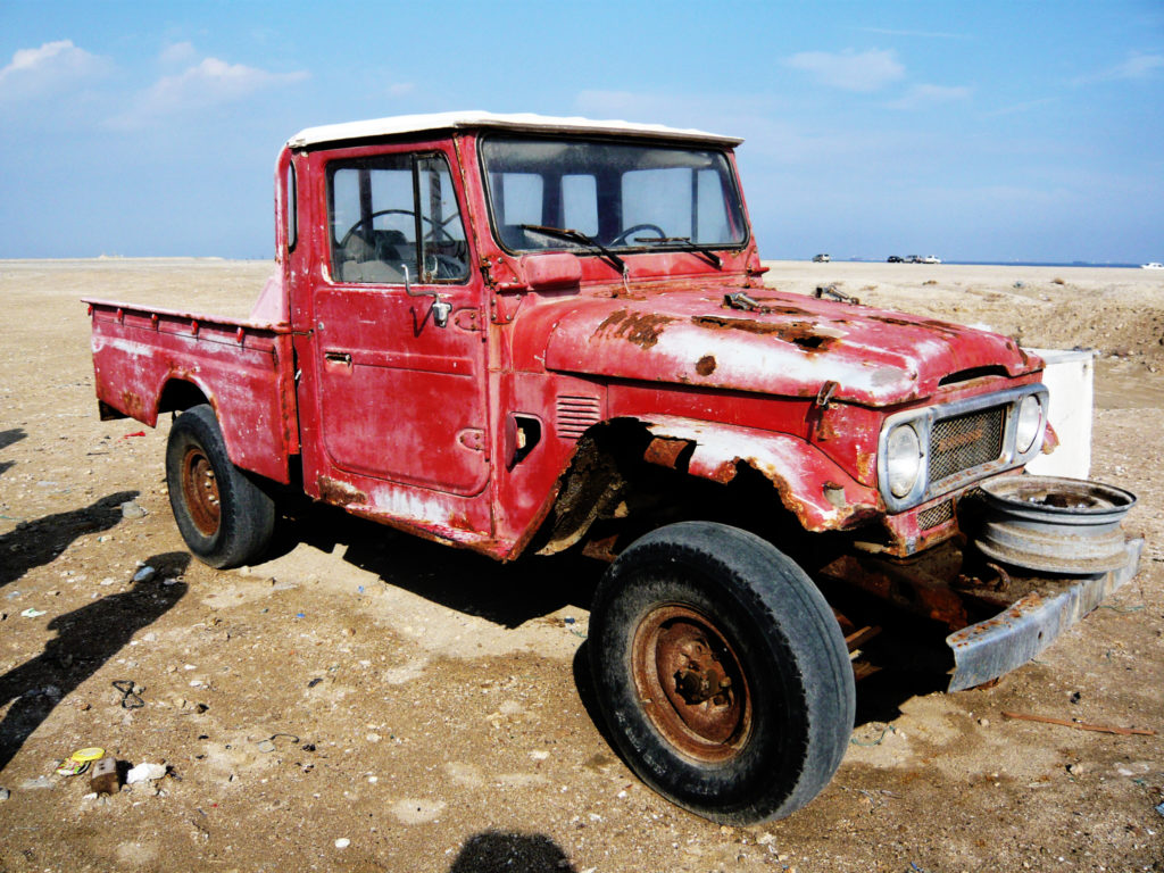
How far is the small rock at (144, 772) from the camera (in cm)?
278.9
